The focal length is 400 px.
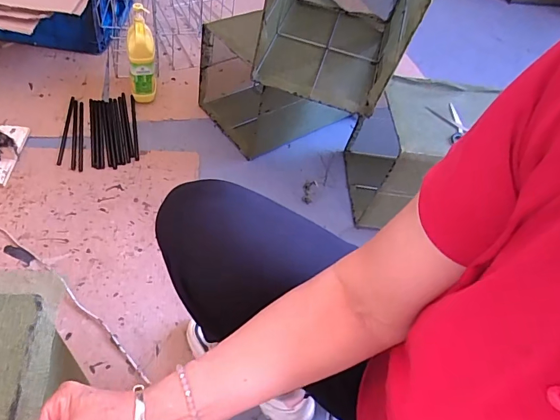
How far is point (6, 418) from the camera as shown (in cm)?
30.7

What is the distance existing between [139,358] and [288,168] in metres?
0.598

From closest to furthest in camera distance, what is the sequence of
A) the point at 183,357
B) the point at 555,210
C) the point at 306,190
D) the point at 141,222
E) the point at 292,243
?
the point at 555,210, the point at 292,243, the point at 183,357, the point at 141,222, the point at 306,190

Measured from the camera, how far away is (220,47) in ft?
3.558

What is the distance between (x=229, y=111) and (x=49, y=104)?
526mm

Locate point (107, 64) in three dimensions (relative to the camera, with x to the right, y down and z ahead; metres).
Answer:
(-0.557, -0.471, 1.202)

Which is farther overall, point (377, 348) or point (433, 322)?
point (377, 348)

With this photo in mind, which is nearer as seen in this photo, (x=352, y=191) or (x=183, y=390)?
(x=183, y=390)

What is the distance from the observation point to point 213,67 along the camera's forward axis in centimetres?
111.5

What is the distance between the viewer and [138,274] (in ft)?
2.718

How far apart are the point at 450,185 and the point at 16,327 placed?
0.377 metres

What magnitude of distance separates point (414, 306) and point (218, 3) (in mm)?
1377

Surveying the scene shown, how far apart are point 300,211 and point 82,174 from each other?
553 millimetres

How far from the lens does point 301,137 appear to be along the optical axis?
1177 millimetres

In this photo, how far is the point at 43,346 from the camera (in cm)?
35.0

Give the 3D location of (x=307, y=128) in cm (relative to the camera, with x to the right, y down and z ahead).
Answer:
(7.7, -24.9, 122.0)

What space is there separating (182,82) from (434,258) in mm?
1083

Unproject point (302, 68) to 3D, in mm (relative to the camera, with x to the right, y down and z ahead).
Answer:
(49, -336, 950)

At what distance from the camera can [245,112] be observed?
3.817ft

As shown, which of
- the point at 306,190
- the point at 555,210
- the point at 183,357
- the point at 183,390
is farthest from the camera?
the point at 306,190

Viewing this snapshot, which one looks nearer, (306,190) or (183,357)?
(183,357)

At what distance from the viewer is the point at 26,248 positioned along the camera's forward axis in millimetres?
806

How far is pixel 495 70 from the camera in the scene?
1647 mm
